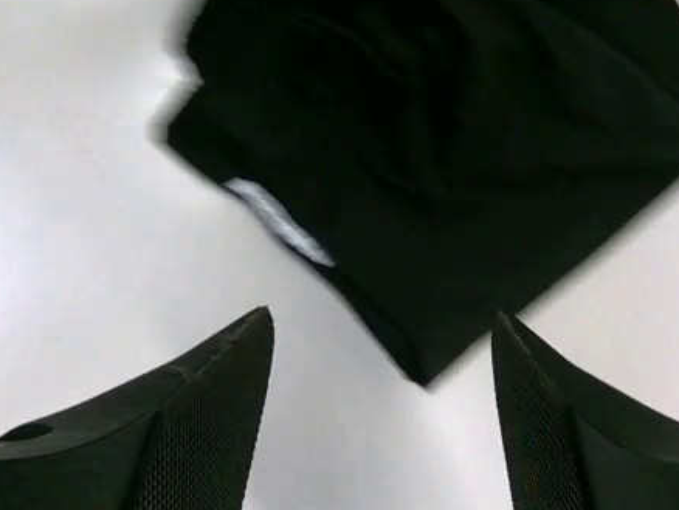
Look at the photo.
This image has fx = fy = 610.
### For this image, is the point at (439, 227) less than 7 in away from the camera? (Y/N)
N

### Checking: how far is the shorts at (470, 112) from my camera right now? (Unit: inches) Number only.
12.6

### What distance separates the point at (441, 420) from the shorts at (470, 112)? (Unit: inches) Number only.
7.4

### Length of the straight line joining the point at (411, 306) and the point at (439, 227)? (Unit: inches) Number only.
1.9

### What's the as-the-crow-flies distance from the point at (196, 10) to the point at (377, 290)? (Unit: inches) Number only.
6.9

